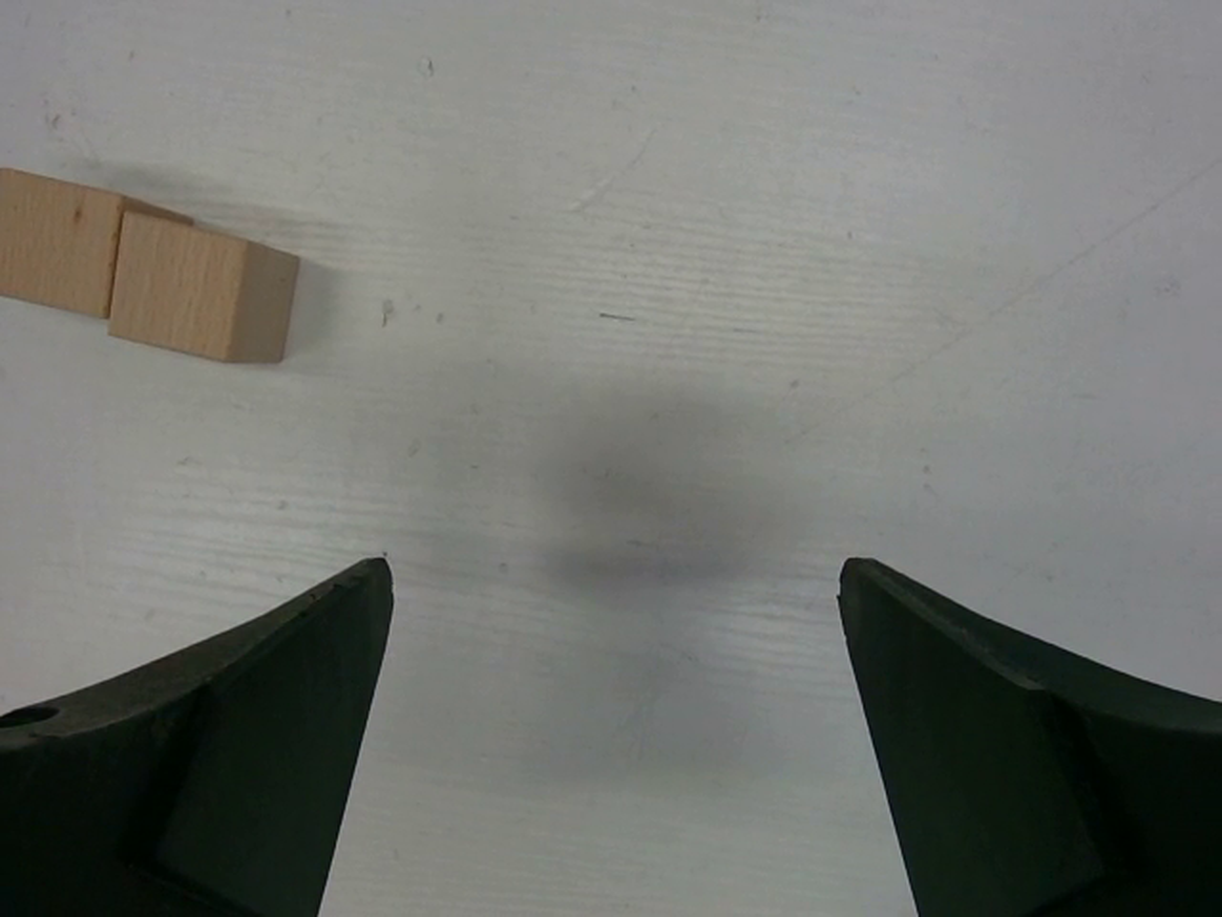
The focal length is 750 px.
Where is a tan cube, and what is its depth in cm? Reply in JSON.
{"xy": [210, 295], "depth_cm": 17.5}
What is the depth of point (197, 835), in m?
0.081
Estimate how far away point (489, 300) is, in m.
0.202
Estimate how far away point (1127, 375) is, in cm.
20.1
